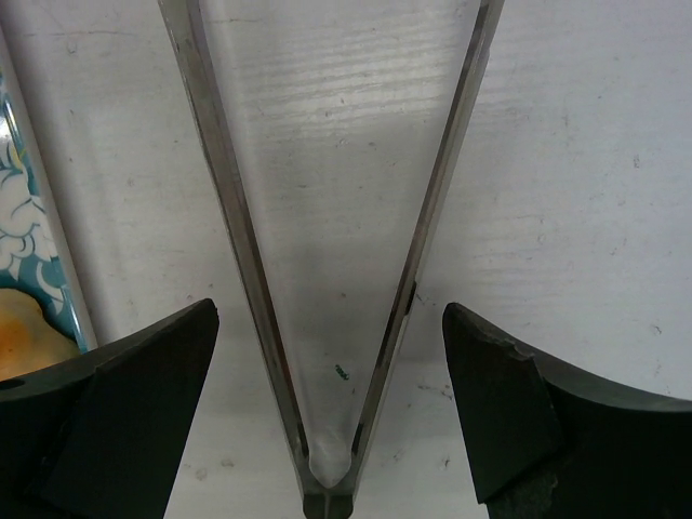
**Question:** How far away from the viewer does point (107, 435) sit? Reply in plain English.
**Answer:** Point (107, 435) has a depth from the camera of 84 millimeters.

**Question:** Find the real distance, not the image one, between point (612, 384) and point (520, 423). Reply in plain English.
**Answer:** The 3D distance between point (612, 384) and point (520, 423) comes to 19 millimeters.

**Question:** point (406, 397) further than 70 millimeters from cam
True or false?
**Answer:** True

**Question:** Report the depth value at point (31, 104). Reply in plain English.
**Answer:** Measured from the camera, point (31, 104) is 153 millimeters away.

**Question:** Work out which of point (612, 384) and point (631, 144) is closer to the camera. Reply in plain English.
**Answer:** Of point (612, 384) and point (631, 144), the one in front from the camera's view is point (612, 384).

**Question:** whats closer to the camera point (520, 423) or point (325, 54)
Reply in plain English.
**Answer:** Comparing point (520, 423) and point (325, 54), the smaller distance from the camera belongs to point (520, 423).

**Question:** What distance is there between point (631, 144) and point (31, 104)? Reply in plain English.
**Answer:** Point (31, 104) lies at a distance from point (631, 144) of about 214 millimeters.

